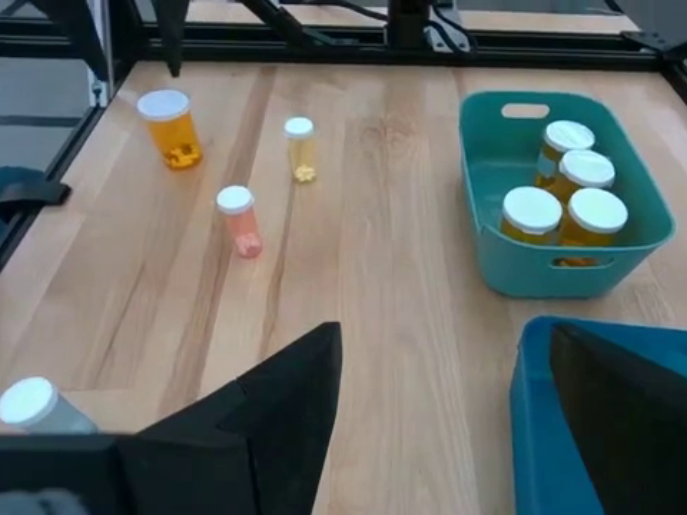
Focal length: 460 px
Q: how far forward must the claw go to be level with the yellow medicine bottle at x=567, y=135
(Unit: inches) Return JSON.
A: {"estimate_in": 13.4}
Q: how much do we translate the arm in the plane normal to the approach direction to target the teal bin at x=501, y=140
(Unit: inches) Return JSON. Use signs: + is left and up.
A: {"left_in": -3.7, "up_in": 0.1}
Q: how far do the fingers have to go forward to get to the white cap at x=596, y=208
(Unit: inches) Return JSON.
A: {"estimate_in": 10.1}
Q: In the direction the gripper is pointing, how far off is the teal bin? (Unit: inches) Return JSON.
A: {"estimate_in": 15.7}
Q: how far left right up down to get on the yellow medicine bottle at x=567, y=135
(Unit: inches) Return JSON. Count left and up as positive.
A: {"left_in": -5.6, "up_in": 0.6}
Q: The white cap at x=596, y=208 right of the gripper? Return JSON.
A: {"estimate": true}
